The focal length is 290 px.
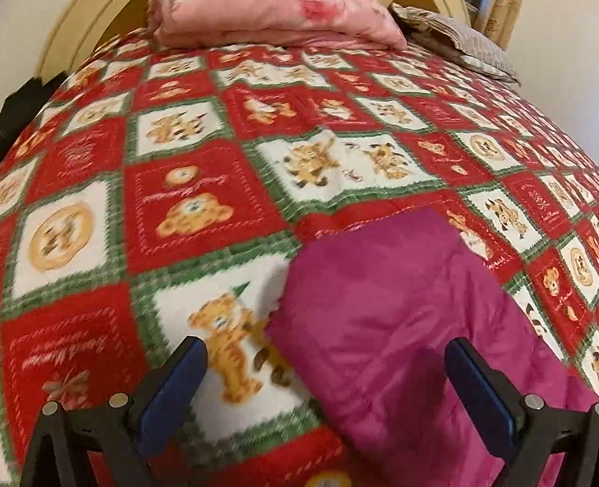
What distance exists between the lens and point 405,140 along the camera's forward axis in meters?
0.255

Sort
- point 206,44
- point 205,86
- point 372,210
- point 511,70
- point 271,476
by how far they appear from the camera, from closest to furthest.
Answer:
point 271,476, point 372,210, point 205,86, point 206,44, point 511,70

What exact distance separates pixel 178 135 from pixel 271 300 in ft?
0.510

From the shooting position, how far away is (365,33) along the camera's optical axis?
0.461m

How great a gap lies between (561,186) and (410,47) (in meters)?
0.643

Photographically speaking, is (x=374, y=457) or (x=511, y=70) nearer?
(x=374, y=457)

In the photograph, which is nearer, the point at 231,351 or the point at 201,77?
the point at 231,351

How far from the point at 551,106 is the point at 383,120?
1.787 meters

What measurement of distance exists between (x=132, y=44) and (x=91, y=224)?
548 mm

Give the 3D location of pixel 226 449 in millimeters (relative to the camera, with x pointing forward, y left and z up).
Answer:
(82, 28, -74)

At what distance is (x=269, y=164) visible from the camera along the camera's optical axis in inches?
7.41

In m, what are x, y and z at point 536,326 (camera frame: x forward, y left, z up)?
(0.144, -0.164, -0.057)

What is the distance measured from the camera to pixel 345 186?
187 millimetres

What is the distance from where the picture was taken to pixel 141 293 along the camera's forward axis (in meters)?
0.115

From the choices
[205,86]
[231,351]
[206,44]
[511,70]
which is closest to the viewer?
[231,351]

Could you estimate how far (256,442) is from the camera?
0.281 feet

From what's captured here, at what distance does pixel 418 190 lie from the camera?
8.02 inches

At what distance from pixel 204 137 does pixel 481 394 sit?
225mm

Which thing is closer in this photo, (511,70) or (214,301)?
(214,301)

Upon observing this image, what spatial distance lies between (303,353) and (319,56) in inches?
18.51

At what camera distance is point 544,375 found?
0.103 metres

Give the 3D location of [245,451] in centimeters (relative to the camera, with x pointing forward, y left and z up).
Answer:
(8.3, 2.1, -7.4)

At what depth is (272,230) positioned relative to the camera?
0.496 feet
